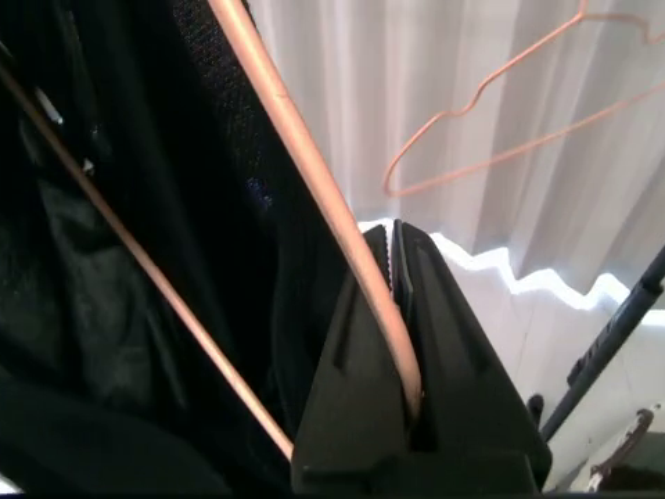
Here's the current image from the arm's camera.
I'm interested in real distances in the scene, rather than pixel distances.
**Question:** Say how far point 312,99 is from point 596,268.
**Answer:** 100.6 cm

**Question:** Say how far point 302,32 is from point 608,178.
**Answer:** 87.1 cm

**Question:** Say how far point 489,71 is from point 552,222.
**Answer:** 51.8 cm

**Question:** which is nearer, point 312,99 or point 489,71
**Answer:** Point 489,71

